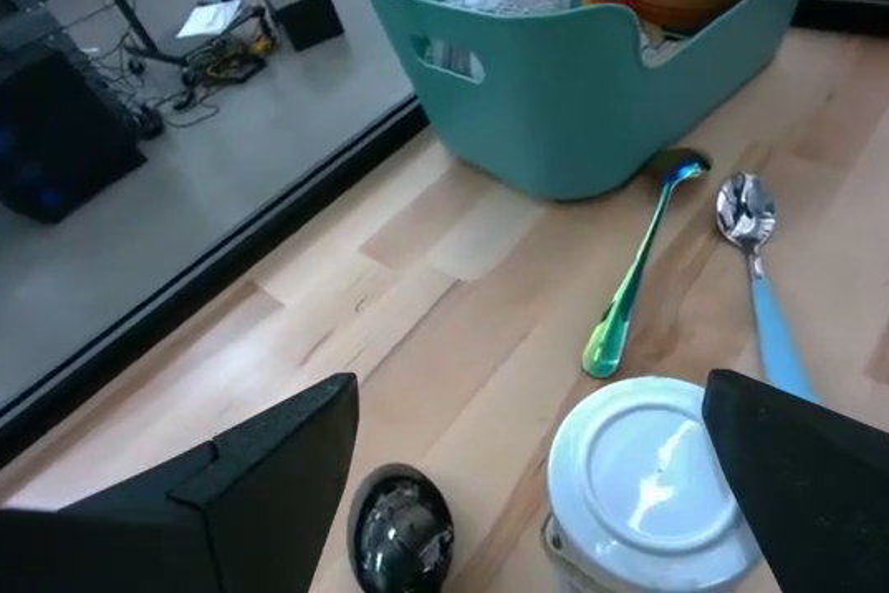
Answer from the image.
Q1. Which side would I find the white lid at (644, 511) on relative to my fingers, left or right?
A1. right

